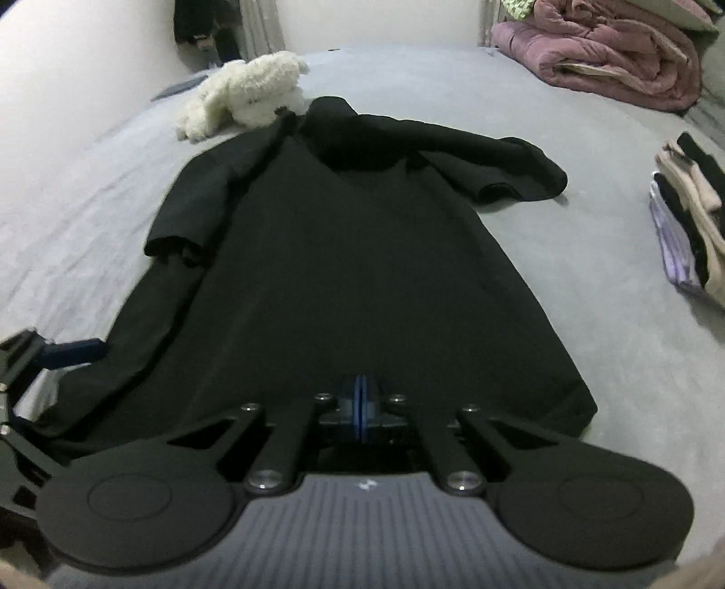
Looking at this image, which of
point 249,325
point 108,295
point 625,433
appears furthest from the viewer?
point 108,295

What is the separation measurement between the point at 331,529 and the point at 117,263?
32.6 cm

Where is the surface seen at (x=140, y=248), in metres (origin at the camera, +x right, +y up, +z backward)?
(-0.214, 0.048, -0.266)

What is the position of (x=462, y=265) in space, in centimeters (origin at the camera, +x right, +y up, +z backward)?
(6.0, 2.1, -19.8)

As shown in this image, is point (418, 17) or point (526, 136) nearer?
point (526, 136)

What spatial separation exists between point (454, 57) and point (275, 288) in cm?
94.4

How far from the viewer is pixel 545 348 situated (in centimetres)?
15.3

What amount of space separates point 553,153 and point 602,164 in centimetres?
6.4

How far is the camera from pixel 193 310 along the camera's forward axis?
202mm

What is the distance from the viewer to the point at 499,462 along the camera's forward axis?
6.2 cm

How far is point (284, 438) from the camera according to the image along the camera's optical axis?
71mm

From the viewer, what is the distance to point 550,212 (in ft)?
0.778

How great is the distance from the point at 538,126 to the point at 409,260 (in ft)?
1.109

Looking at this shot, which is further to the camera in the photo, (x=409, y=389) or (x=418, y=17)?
(x=418, y=17)

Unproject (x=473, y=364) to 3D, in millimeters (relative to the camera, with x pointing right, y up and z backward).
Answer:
(53, -32, -156)

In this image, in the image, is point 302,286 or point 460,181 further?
point 460,181

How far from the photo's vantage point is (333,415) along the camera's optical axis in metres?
0.095

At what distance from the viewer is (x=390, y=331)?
172 millimetres

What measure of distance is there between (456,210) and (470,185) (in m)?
0.035

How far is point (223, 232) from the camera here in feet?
0.807

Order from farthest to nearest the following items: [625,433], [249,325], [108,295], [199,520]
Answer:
[108,295]
[249,325]
[625,433]
[199,520]

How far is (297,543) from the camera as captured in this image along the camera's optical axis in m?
0.039

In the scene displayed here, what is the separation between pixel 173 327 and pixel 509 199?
27.0 cm
